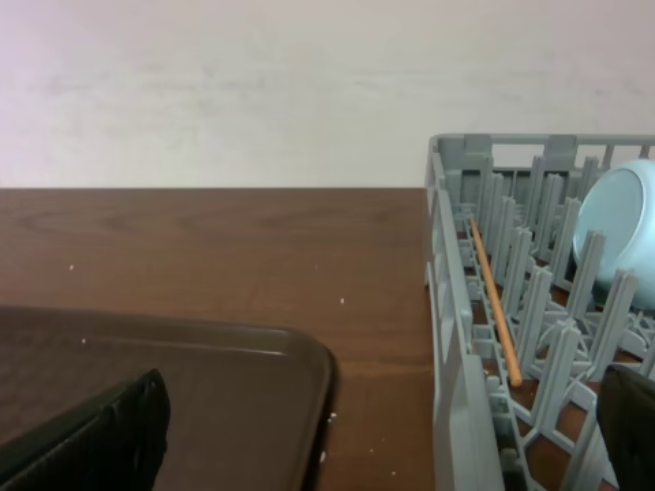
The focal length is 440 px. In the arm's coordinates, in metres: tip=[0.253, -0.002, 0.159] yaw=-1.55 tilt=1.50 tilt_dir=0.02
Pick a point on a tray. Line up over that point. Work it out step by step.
Tray: pixel (29, 359)
Going straight down, the gripper lands: below the picture
Gap right in the picture ≈ -0.270 m
Gap up in the picture ≈ 0.184 m
Picture right, in the arm's axes = (cos(yaw), sin(yaw)) = (cos(-1.55), sin(-1.55)) = (0.021, -1.000)
Picture up, in the arm's axes = (-sin(yaw), cos(yaw)) = (1.000, 0.021)
Move = gap right × picture right + gap up × picture up = -0.270 × (0.021, -1.000) + 0.184 × (1.000, 0.021) = (0.178, 0.274) m
Goal = tip + move = (0.253, -0.002) + (0.178, 0.274) = (0.431, 0.272) m
Distance to move = √(0.178² + 0.274²) = 0.327 m
Lined up before the move (within 0.02 m)? 0.327 ≥ 0.02, so no
